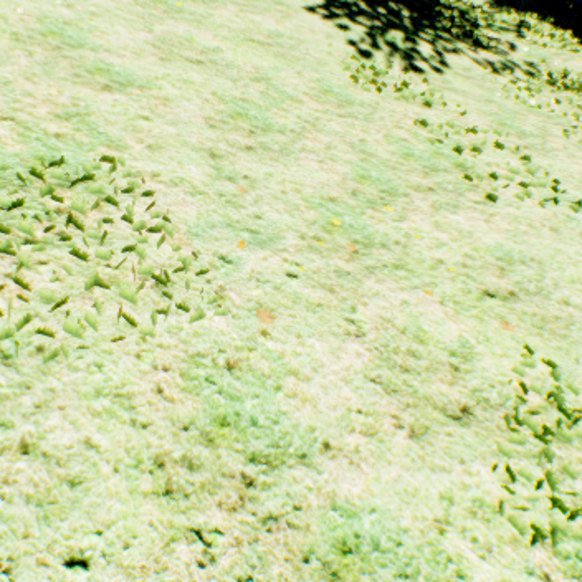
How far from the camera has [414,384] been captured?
10.8 ft

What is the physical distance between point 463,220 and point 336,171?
1196 mm

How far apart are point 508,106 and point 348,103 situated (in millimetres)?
3331

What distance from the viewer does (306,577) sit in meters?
2.34

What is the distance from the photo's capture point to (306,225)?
391 cm

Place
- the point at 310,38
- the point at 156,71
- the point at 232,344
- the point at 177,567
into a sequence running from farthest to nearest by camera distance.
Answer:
1. the point at 310,38
2. the point at 156,71
3. the point at 232,344
4. the point at 177,567

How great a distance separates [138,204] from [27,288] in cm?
101

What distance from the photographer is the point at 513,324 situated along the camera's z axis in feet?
13.3

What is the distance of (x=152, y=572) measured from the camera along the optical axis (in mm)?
2109

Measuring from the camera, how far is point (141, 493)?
2259 mm

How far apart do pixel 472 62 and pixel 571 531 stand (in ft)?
28.5

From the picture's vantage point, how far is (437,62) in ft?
27.9

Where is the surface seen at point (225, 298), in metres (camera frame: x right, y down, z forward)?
(-0.40, 0.03, 3.13)

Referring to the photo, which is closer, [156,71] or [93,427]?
[93,427]

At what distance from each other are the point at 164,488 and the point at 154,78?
364 centimetres

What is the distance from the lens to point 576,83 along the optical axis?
10046 millimetres

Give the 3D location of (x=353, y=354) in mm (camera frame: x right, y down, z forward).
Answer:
(336, 339, 3244)

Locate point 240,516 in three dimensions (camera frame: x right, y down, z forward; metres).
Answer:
(-0.23, 0.91, 2.38)

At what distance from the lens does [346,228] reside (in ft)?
13.4

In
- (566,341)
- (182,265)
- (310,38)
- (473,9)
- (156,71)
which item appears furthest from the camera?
(473,9)

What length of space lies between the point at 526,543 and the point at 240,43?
17.3 ft

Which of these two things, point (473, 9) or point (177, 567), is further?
point (473, 9)

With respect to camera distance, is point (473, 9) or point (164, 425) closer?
point (164, 425)
